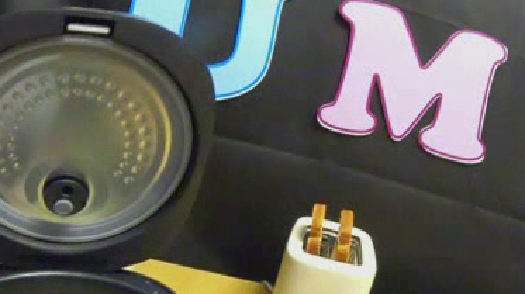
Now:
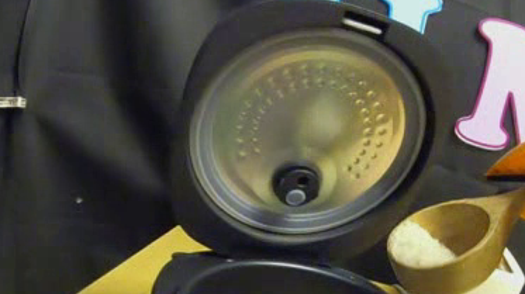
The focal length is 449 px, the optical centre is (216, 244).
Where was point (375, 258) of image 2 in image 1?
[239, 255]
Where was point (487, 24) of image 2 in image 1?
[350, 6]
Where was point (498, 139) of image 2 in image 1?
[366, 124]
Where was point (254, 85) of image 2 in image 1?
[0, 97]
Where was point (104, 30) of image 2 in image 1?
out of view
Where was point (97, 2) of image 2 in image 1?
out of view
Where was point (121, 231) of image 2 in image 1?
out of view
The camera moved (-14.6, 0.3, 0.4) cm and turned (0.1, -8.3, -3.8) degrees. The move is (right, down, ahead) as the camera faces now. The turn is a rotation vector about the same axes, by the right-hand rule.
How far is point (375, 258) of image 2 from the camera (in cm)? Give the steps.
Match in image 1: (239, 255)
Lens distortion: too large to triangulate
Estimated depth ≈ 84.9 cm
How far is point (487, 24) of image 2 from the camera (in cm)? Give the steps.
Match in image 1: (350, 6)
Lens distortion: too large to triangulate
Estimated depth ≈ 65.5 cm
